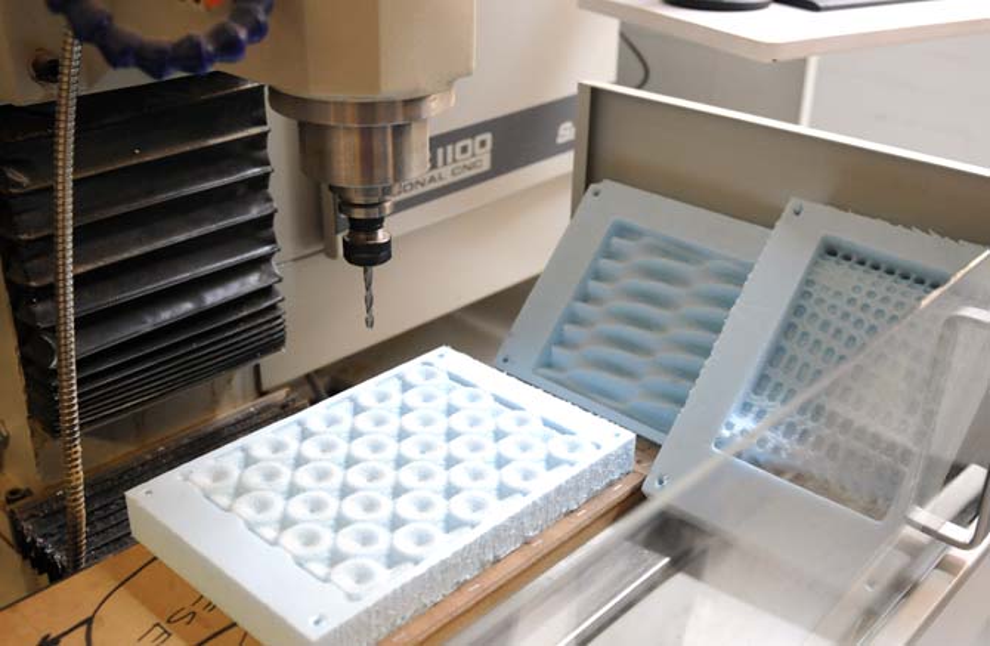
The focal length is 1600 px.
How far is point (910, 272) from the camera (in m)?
1.237
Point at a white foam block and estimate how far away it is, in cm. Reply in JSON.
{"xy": [633, 306], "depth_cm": 133.4}
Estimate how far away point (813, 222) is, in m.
1.274
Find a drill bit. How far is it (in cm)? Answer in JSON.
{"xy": [370, 300], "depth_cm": 120.5}
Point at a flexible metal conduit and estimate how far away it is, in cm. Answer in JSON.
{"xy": [68, 296], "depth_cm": 108.0}
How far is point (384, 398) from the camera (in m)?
1.245
